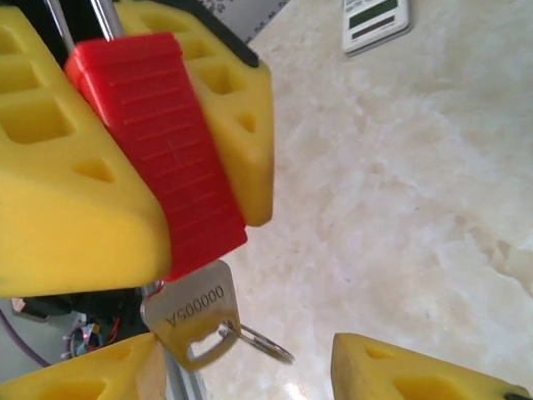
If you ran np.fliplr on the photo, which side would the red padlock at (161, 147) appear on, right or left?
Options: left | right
right
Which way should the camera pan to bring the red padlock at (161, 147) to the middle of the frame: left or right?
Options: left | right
left
